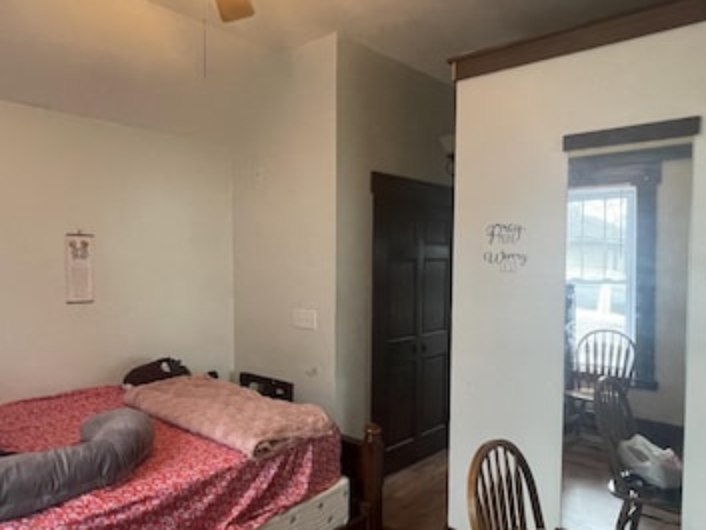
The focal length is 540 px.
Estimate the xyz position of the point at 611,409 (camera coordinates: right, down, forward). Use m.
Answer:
(1.04, 0.59, 2.23)

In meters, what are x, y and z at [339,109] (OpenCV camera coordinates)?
(-0.10, -0.94, 3.30)

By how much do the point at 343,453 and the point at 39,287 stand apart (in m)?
1.90

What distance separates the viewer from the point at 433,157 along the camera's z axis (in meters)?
4.17

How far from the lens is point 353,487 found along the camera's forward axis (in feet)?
8.77

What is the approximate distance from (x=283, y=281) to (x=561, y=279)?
1834 millimetres

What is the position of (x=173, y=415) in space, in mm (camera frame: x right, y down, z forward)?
(-876, 728, 2510)

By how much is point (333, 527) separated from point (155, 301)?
1846 millimetres

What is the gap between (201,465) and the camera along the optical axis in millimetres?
2038

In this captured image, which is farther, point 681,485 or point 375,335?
point 375,335

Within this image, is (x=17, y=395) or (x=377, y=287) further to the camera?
(x=377, y=287)

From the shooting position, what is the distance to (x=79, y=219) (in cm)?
306

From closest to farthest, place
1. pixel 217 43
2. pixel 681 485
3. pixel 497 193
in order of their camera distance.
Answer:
pixel 681 485
pixel 497 193
pixel 217 43

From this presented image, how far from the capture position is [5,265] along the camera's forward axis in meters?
2.74

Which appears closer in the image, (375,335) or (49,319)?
(49,319)

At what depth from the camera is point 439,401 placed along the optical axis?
4293 mm

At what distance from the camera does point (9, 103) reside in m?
2.78

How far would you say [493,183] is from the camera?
2.55m

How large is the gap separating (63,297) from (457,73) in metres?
2.46

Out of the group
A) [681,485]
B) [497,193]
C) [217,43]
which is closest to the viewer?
[681,485]

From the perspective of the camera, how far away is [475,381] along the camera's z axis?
8.56 ft

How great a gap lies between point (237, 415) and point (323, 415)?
407 millimetres

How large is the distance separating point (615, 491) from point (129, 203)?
300 centimetres
